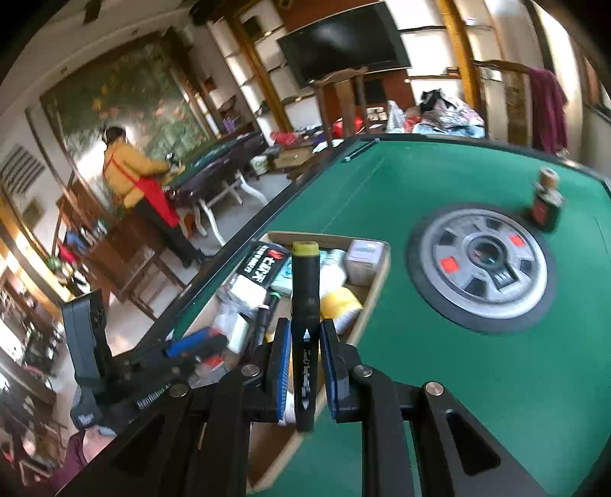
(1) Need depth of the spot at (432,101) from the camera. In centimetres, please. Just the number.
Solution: 124.9
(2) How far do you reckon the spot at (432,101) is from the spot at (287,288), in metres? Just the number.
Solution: 1.867
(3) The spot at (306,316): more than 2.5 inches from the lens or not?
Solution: Yes.
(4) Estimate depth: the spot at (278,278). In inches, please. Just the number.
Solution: 12.5
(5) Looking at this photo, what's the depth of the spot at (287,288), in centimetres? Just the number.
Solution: 29.8
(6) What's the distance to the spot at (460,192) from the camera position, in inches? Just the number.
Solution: 13.0
